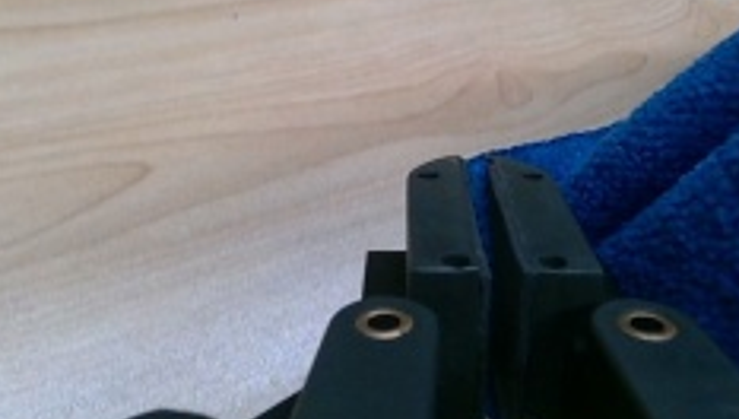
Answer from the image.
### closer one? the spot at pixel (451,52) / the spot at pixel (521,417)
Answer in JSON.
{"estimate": "spot at pixel (521,417)"}

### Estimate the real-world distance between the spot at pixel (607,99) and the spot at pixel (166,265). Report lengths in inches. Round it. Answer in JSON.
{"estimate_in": 5}

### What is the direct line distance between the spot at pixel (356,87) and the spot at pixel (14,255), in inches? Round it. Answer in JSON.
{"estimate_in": 4}

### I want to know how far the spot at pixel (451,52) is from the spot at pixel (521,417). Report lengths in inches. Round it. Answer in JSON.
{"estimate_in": 6}

